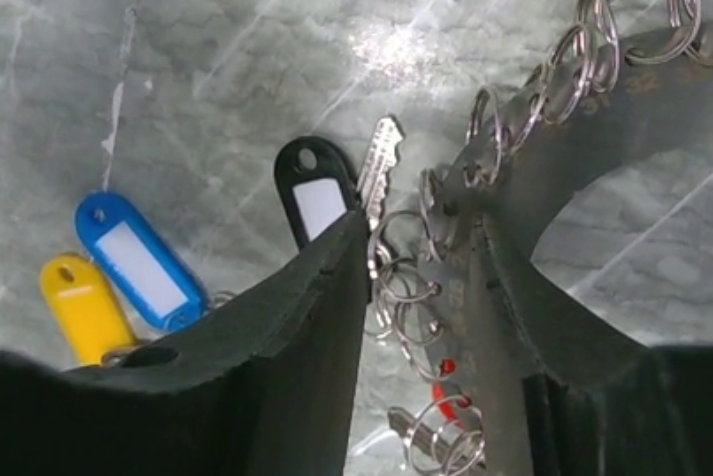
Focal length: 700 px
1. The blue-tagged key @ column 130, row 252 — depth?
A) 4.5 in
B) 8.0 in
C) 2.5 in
B) 8.0 in
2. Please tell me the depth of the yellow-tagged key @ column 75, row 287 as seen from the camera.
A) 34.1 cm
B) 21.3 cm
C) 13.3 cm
B) 21.3 cm
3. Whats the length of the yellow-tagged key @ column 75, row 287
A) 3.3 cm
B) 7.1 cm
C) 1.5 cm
A) 3.3 cm
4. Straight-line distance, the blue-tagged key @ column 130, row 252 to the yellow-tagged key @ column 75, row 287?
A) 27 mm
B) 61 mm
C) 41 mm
A) 27 mm
